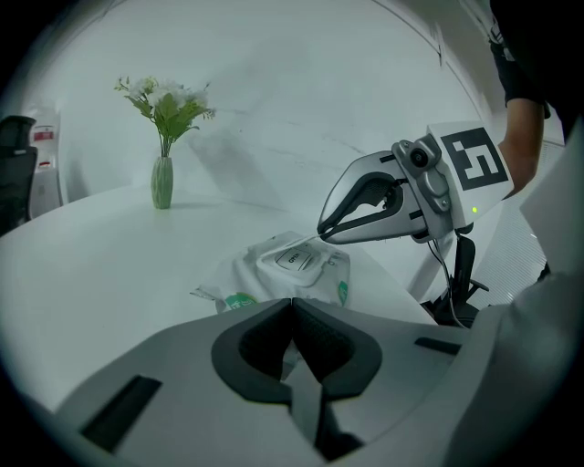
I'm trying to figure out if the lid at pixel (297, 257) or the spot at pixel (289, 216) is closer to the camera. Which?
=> lid at pixel (297, 257)
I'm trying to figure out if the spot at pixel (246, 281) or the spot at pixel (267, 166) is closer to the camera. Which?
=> spot at pixel (246, 281)
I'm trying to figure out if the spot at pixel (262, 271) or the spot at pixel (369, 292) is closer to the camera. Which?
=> spot at pixel (262, 271)
